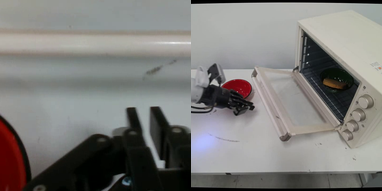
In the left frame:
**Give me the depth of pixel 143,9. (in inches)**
Roughly 11.6 in.

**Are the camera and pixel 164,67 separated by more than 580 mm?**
No.

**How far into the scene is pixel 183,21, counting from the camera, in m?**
I'd say 0.289 m.

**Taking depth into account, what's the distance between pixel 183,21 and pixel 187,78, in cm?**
Close to 6.4 cm.

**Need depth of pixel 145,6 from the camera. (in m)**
Roughly 0.296 m.

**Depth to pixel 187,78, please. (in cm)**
I'd estimate 26.4 cm.

